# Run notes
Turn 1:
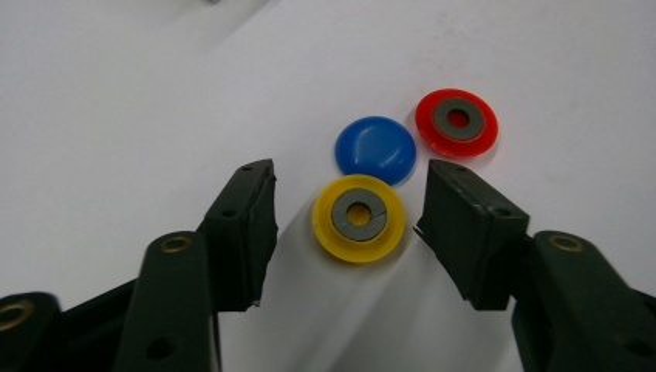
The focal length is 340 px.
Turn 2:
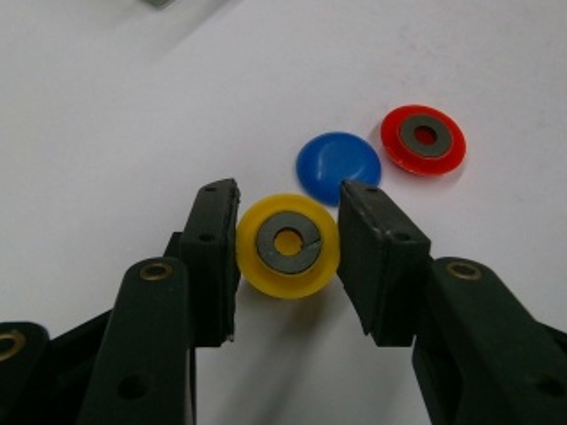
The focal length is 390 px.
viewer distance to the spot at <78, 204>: 12.9 cm
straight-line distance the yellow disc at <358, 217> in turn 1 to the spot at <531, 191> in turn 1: 6.1 cm
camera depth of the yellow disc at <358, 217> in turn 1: 10.9 cm
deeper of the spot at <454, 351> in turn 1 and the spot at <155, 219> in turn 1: the spot at <155, 219> in turn 1
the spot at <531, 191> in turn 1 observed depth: 11.5 cm
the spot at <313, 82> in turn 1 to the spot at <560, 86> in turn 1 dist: 9.8 cm
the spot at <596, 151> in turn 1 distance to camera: 11.9 cm
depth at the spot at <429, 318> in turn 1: 10.1 cm
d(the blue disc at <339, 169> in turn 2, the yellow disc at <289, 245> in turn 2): 4.5 cm
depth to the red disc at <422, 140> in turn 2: 13.5 cm
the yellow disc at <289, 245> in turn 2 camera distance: 9.6 cm
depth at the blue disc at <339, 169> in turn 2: 13.1 cm
